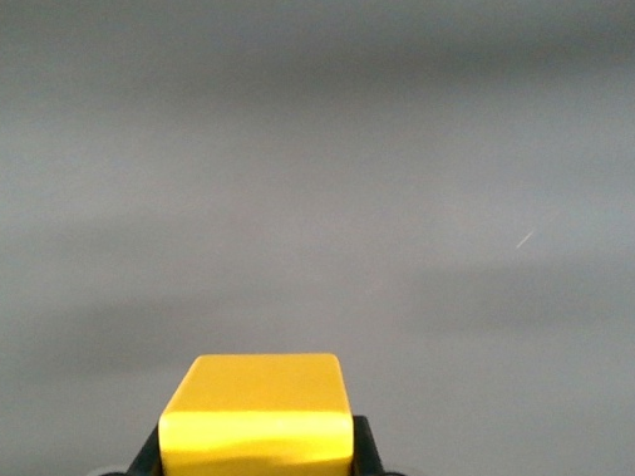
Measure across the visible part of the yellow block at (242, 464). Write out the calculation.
Actual size ≈ 4.7 cm
Edges: (163, 464), (349, 464)
Apparent size = 349 - 163 = 186 px
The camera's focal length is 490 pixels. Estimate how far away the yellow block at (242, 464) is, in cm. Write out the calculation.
Depth = focal length × actual size / apparent size = 490 × 4.7 / 186 = 12.4 cm
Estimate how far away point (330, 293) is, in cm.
38.8
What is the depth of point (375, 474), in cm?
12.0
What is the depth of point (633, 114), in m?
0.35
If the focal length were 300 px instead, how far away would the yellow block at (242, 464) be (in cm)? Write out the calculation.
Depth = focal length × actual size / apparent size = 300 × 4.7 / 186 = 7.6 cm
